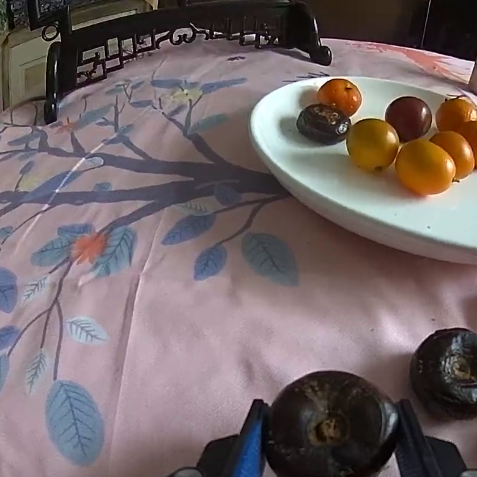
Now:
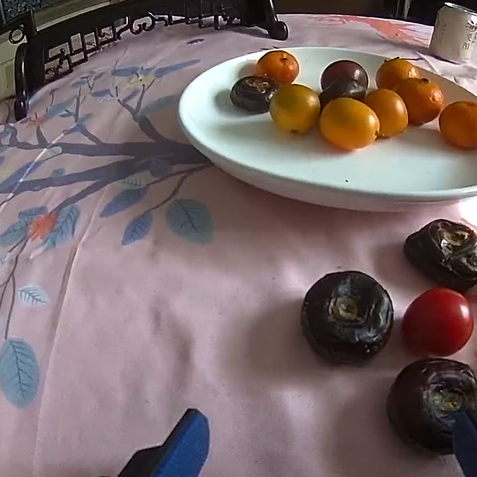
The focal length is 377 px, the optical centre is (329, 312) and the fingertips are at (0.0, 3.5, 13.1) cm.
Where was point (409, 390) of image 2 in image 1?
out of view
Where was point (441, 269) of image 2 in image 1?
out of view
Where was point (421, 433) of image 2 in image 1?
out of view
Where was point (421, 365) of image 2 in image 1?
out of view
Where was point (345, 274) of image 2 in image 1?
[455, 332]
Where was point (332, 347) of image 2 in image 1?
[444, 405]
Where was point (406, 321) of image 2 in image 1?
out of view
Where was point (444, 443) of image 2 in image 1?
out of view
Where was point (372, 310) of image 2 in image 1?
out of view
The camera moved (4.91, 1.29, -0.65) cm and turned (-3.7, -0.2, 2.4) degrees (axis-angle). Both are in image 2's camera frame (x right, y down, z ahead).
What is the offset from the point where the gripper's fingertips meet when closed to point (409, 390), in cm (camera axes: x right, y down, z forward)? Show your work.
In image 1: out of view, so can't triangulate
Depth by eye ≈ 14.0 cm
Right of the camera = (x - centre x) × depth / focal length = (409 - 329) × 14.0 / 377 = 3.0 cm
Down from the camera = (y - centre y) × depth / focal length = (390 - 312) × 14.0 / 377 = 2.9 cm
From the fingertips = (right, down, depth) - fingertips = (3.0, 2.9, 14.0) - (0.0, 3.5, 13.1) = (3.0, -0.6, 0.9) cm
Would the fingertips close on that exact spot? maybe
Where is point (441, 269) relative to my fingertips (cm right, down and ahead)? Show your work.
In image 1: out of view, so can't triangulate
Depth by eye ≈ 18.5 cm
Right of the camera ≈ 5.7 cm
Down from the camera ≈ -2.2 cm
From the fingertips = (right, down, depth) - fingertips = (5.7, -2.2, 18.5) - (0.0, 3.5, 13.1) = (5.7, -5.7, 5.4) cm
Would the fingertips close on that exact spot? no
